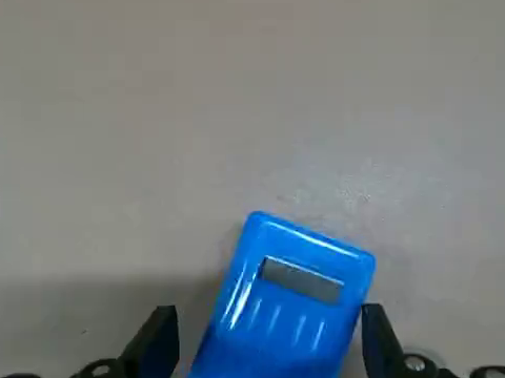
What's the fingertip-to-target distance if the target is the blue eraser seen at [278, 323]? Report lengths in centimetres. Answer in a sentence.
The blue eraser seen at [278, 323] is located 1.2 cm from the end effector's fingertips.
